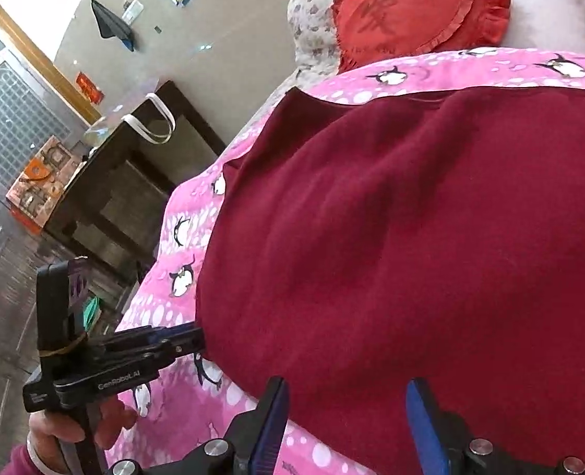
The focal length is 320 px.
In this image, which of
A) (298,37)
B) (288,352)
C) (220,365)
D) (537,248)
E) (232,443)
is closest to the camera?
(232,443)

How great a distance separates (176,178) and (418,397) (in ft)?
8.118

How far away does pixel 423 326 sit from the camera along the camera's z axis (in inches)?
5.98

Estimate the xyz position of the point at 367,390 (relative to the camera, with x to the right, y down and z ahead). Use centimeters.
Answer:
(4.1, 8.6, 16.3)

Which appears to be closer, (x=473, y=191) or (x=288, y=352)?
(x=473, y=191)

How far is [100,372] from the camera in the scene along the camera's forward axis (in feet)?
0.579

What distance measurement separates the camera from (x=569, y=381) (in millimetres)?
86

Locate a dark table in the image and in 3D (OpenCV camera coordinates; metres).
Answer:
(107, 162), at (-0.902, -0.405, 1.359)

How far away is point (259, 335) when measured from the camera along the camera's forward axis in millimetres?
224

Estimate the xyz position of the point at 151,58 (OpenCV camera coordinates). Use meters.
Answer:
(-0.792, -1.015, 1.453)

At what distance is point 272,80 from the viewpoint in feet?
4.572

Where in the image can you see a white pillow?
(544, 2)

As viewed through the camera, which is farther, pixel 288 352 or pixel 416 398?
pixel 288 352

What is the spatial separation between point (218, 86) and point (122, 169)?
109.8cm

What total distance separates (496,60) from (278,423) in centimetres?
36.9

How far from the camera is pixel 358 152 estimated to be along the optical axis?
238mm

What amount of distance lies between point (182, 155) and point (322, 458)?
2.161 metres

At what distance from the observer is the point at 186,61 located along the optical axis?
4.690ft

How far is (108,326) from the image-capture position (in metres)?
1.562
